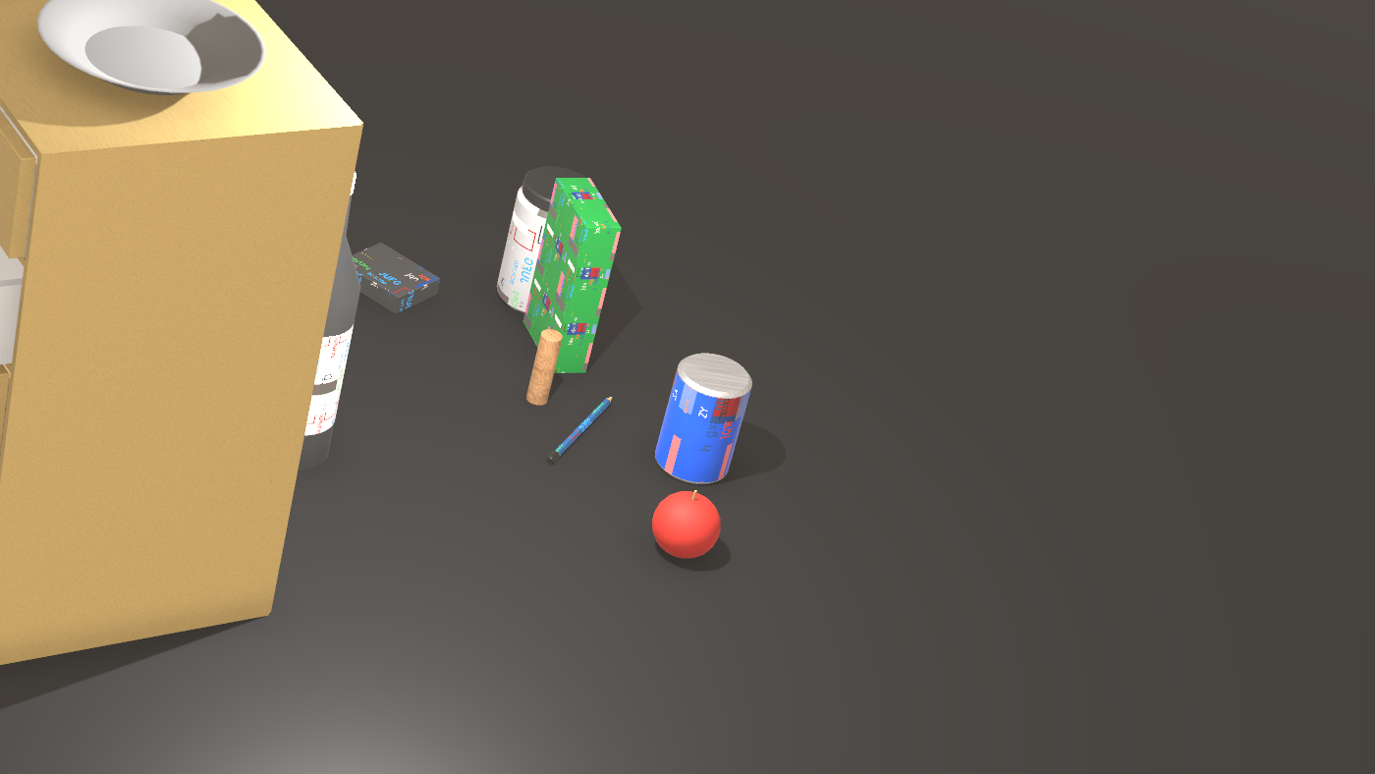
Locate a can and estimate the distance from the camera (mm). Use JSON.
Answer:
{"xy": [703, 418], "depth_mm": 2931}

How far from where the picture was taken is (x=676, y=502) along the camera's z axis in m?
2.844

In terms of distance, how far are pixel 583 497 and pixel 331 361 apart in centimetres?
28.9

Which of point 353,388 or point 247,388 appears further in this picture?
point 353,388

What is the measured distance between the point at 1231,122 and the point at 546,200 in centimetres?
120.9

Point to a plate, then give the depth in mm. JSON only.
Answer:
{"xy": [154, 43], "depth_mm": 2427}

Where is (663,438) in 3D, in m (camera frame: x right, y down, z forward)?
(-0.023, 0.050, 2.972)

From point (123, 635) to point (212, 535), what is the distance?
0.380 ft

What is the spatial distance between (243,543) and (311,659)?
119 millimetres

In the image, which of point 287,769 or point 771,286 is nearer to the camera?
point 287,769

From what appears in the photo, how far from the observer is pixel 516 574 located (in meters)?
2.791

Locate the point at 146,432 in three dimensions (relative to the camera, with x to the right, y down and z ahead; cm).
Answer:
(-43.7, 3.7, 246.6)

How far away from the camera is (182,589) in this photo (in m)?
2.588

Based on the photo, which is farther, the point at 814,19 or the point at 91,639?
the point at 814,19

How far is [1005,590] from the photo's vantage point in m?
2.944

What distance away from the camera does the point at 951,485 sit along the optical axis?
3.078 meters

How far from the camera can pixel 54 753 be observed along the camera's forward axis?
8.045 feet

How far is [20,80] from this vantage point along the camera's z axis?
2340 millimetres

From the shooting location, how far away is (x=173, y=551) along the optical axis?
8.388ft
